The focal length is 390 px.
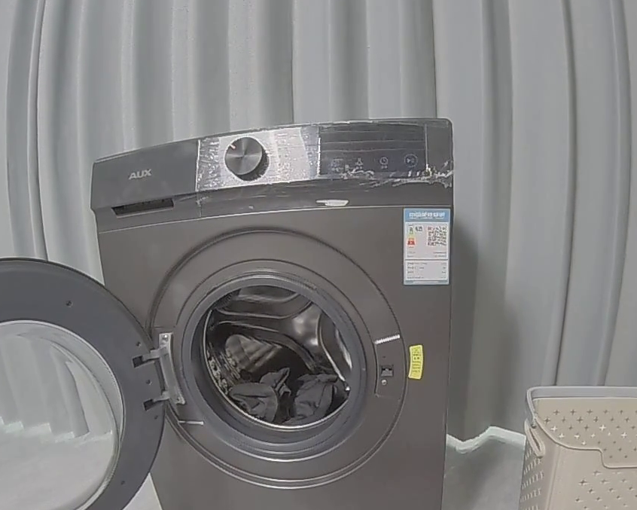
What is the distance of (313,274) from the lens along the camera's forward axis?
602 millimetres

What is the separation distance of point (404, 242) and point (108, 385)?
0.505 meters

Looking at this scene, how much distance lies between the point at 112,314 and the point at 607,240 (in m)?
1.247

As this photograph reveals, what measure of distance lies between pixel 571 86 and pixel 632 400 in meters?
0.862

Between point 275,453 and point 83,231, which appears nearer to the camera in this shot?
point 275,453

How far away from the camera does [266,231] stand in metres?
0.605

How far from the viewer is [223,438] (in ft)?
2.156

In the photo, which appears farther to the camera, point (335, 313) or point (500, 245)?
point (500, 245)

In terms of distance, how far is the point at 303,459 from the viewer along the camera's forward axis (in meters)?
0.626

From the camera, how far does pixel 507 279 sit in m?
1.093

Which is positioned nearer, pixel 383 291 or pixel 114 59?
pixel 383 291

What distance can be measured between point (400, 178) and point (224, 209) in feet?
0.859

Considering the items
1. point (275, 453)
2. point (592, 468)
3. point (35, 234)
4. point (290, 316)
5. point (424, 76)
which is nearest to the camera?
point (592, 468)

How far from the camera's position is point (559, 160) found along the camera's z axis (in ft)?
3.296

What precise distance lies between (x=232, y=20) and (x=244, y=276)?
0.899m

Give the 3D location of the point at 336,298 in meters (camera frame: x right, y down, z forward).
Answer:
(0.027, 0.065, 0.598)

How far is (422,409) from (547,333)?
715 millimetres

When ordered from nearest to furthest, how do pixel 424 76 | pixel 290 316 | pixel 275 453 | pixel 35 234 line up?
pixel 275 453 → pixel 290 316 → pixel 424 76 → pixel 35 234

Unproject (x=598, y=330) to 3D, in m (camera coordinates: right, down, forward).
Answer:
(0.858, 0.191, 1.006)

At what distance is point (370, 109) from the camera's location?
109.2 centimetres

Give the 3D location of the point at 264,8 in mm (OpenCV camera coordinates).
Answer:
(-165, -709, 1084)

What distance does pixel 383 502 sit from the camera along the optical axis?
1.966 feet

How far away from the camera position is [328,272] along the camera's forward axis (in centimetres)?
59.5
